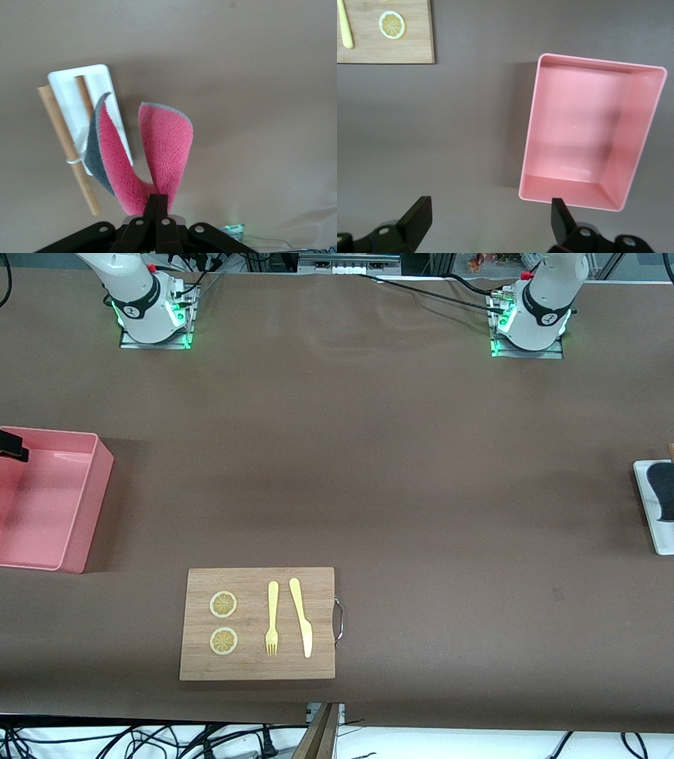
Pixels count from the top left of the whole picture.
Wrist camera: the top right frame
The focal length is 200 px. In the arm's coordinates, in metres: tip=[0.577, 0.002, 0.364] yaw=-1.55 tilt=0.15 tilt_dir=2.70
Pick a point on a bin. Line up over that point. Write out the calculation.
Bin: pixel (645, 132)
Spot straight below the gripper: (510, 114)
Offset right in the image ≈ 0.280 m
Offset up in the image ≈ -0.019 m
Image right, in the arm's axes = (cos(yaw), sin(yaw)) = (cos(-1.55), sin(-1.55)) = (0.021, -1.000)
Image up, in the arm's axes = (-sin(yaw), cos(yaw)) = (1.000, 0.021)
Move = offset right * image right + offset up * image up = 0.280 * (0.021, -1.000) + (-0.019) * (1.000, 0.021) = (-0.013, -0.280) m
New position = tip + move = (0.577, 0.002) + (-0.013, -0.280) = (0.564, -0.278) m
Length of the move = sqrt((-0.013)^2 + (-0.280)^2) = 0.280 m
Already lined up (within 0.02 m)? 0.280 >= 0.02, so no
